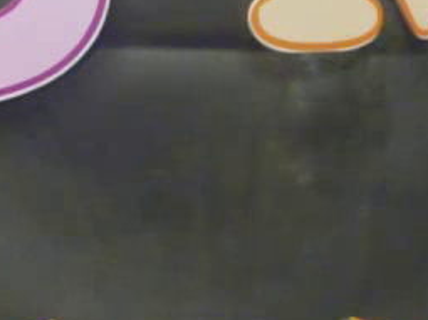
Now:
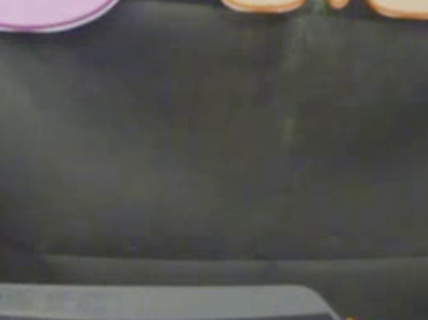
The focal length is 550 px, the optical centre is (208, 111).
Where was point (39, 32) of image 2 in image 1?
out of view
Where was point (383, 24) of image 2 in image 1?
out of view
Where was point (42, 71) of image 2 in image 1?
out of view
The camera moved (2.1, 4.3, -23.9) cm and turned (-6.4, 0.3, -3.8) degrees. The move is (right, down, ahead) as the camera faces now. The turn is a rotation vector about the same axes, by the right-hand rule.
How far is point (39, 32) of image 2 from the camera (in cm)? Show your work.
Match in image 1: out of view, so can't triangulate
Estimated depth ≈ 62.3 cm
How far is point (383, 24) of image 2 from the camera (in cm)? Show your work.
Match in image 1: out of view, so can't triangulate
Estimated depth ≈ 67.5 cm
